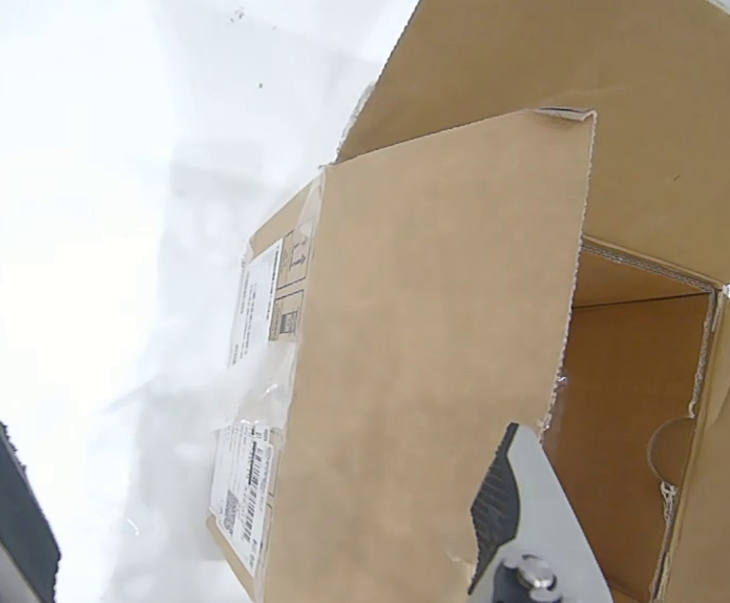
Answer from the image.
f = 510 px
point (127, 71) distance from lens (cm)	38.1
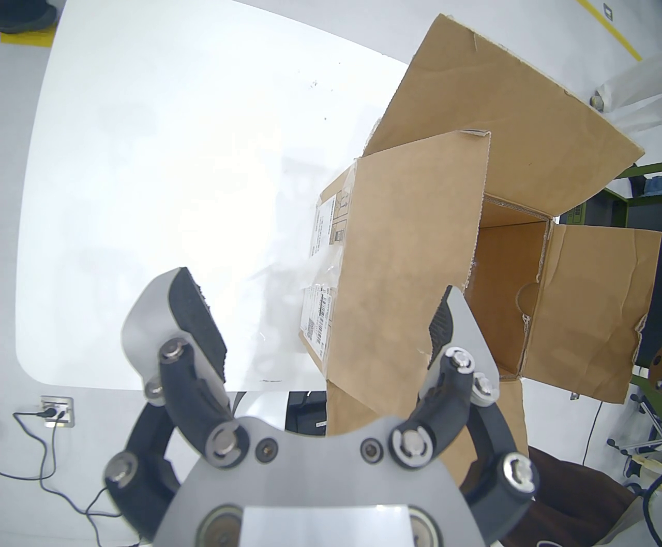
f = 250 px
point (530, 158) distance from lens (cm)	24.1
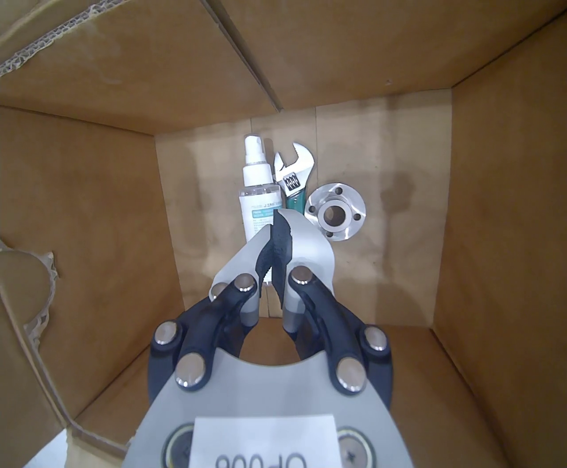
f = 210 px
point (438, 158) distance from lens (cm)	17.6
